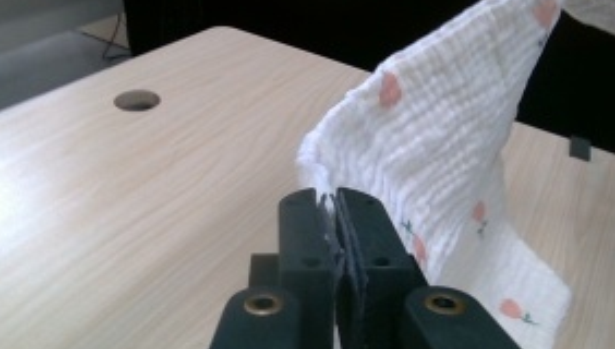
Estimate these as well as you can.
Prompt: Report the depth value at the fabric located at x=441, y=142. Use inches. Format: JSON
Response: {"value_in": 7}

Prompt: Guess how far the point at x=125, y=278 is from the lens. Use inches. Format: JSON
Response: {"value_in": 13}

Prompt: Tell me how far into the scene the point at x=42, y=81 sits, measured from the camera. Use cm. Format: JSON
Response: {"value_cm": 159}

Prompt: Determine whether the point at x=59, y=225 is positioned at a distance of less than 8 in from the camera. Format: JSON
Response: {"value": false}

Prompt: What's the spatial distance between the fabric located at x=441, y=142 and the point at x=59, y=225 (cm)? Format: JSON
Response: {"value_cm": 30}

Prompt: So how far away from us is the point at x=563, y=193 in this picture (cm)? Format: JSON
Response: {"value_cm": 46}

